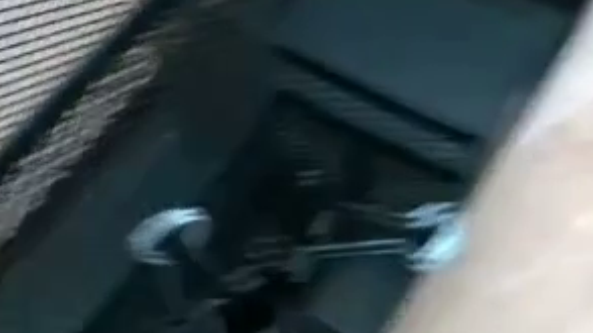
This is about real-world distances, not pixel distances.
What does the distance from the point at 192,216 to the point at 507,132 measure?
103mm

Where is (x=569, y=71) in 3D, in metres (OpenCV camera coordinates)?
(0.083, -0.029, 0.222)

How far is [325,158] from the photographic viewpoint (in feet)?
0.554

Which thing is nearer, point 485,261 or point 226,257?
point 226,257

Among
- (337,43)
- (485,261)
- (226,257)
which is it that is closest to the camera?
(226,257)

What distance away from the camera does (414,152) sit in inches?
6.41

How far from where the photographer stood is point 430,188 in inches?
6.36

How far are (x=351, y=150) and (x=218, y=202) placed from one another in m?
0.035

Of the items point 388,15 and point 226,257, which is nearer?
point 226,257

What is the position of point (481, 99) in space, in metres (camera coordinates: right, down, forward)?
(0.053, -0.019, 0.209)

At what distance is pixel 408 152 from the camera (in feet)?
0.536

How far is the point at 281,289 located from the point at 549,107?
4.20 inches

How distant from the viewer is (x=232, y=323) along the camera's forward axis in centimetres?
15.5

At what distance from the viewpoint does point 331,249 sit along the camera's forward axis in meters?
0.163

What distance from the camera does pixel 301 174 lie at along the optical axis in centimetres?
16.9

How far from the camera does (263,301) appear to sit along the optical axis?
0.158 meters

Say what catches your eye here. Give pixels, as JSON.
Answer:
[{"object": "organizer", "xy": [41, 150]}]

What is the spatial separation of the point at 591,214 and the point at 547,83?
0.044 meters
